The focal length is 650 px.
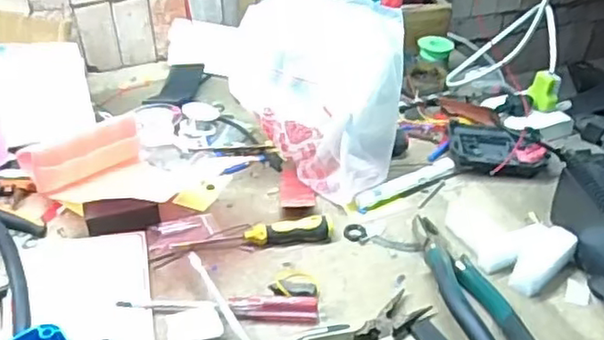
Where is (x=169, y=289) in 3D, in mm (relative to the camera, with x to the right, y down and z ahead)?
(-120, 108, 593)

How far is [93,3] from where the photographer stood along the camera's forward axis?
90.1cm

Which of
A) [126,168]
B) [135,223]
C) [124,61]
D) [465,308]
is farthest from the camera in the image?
[124,61]

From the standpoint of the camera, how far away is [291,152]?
707 mm

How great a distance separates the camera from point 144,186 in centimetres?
71.7

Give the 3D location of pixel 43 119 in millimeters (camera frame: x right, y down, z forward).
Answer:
(-302, -59, 763)

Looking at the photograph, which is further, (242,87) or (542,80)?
(542,80)

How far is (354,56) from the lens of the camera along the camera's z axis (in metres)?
0.66

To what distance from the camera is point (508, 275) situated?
0.60 m

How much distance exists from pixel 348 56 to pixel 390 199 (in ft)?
0.52

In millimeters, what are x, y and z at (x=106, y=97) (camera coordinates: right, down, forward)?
(-260, -96, 866)

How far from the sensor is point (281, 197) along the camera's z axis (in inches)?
27.57

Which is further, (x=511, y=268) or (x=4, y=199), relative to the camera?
(x=4, y=199)

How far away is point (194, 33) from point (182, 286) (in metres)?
0.47

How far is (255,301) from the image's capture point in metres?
0.57

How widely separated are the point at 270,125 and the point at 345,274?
18.3cm

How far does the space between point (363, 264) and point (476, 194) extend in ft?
0.57

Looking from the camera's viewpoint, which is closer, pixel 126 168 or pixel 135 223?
pixel 135 223

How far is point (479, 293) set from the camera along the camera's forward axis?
1.884ft

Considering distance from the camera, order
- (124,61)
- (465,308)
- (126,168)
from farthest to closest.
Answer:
(124,61)
(126,168)
(465,308)

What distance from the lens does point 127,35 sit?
0.95 meters

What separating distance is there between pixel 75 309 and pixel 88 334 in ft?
0.11

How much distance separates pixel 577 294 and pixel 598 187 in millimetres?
100
